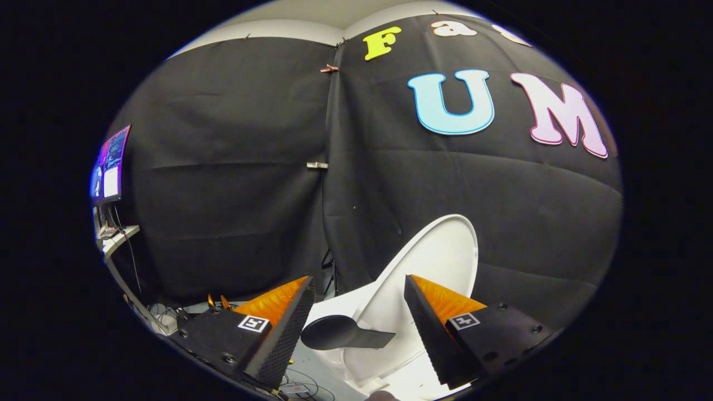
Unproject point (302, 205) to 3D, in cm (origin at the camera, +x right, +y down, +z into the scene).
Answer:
(-29.0, -1.1, 86.5)

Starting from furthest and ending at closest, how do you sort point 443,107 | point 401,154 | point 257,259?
point 257,259
point 401,154
point 443,107

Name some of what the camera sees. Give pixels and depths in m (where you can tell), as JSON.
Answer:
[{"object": "lit monitor", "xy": [110, 164]}, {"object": "black cloth wall", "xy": [223, 167], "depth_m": 0.558}]

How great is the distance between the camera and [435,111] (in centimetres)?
50.5

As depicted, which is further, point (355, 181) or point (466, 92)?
point (355, 181)

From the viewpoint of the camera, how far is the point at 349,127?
830 millimetres

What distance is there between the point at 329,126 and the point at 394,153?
0.399m

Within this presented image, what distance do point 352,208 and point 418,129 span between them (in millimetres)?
538

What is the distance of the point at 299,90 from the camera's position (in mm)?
672

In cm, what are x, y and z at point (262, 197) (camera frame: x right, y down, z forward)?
(-43.2, -5.2, 71.8)

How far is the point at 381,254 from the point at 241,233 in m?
0.676

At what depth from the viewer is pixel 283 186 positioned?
77.5 cm

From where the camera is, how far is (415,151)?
1.989ft

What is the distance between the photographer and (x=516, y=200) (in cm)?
37.1

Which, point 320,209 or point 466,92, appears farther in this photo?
point 320,209

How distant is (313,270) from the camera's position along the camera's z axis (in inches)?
39.39

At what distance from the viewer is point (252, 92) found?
1.723ft

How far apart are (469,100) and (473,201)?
1.229ft
